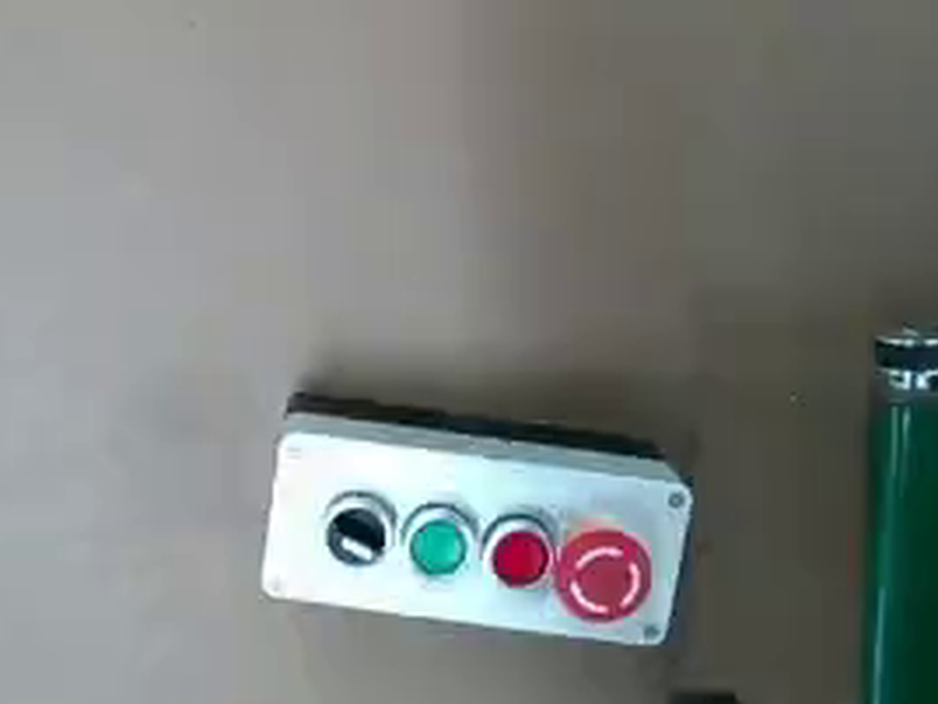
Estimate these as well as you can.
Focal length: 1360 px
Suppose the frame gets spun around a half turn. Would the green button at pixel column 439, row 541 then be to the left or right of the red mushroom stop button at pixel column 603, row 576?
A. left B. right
B. right
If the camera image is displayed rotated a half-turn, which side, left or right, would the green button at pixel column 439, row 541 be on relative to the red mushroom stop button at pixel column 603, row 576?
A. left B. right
B. right
